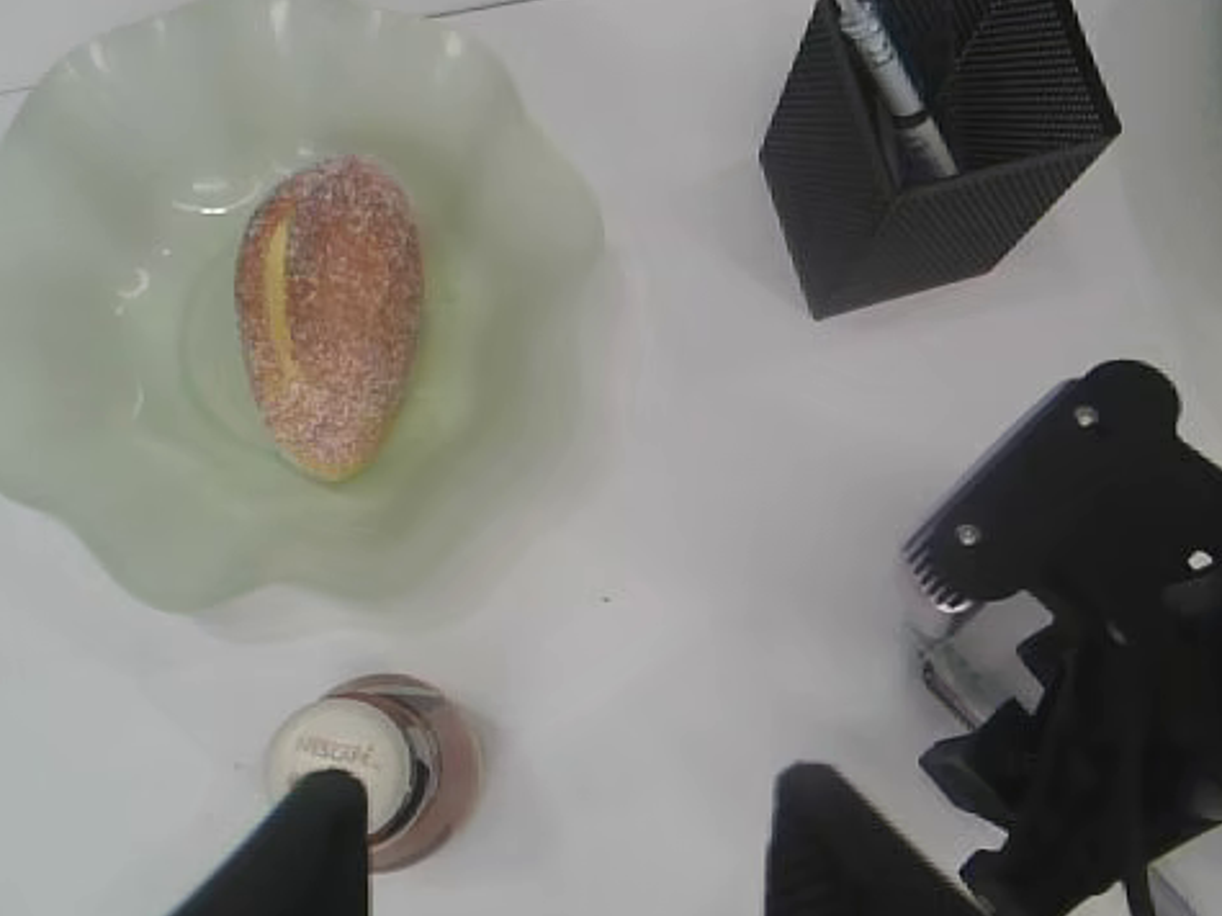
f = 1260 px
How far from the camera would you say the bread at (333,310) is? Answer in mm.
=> 411
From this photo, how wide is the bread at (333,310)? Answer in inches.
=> 2.4
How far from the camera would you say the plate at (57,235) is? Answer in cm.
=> 44.8
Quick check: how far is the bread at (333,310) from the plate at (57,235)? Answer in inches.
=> 4.5
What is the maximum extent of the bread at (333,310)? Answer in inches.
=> 4.3
